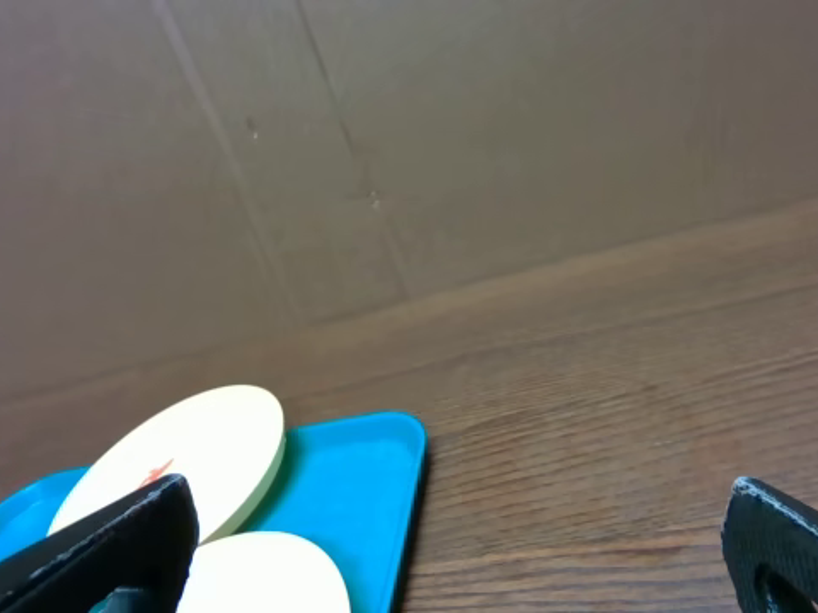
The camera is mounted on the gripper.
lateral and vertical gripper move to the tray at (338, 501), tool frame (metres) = left 0.083 / down 0.210
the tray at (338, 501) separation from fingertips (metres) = 0.313
